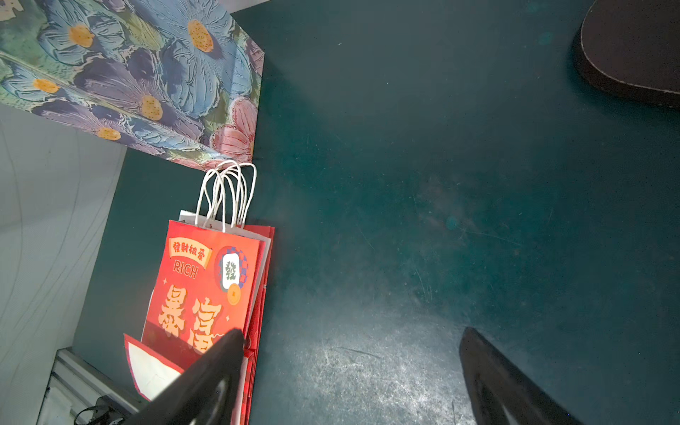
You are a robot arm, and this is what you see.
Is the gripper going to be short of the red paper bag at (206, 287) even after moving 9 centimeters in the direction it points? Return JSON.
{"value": true}
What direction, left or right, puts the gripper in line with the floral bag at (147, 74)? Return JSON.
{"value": "left"}
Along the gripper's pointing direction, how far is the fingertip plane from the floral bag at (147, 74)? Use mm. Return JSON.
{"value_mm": 247}
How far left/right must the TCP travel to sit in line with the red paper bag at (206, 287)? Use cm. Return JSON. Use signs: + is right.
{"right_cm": -21.0}
